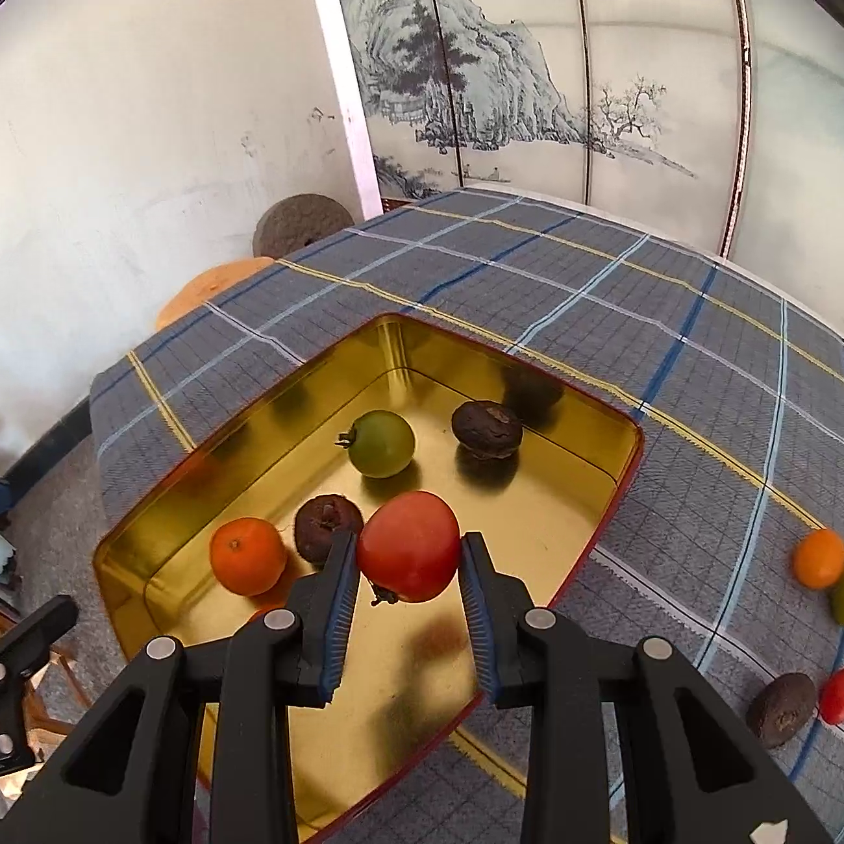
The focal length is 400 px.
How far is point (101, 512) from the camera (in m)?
1.04
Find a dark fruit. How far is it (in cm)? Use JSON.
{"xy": [325, 514], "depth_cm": 18.6}
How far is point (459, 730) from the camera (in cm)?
13.4
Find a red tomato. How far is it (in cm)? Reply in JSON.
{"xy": [408, 549], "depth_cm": 9.6}
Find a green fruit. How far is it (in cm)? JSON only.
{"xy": [379, 441], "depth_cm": 20.2}
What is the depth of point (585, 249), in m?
0.38
